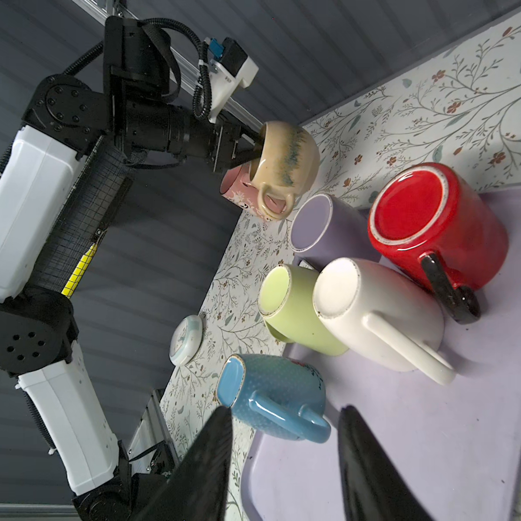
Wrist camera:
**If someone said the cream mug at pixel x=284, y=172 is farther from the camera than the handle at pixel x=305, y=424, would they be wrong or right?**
right

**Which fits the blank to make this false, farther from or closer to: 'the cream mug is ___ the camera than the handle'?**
closer to

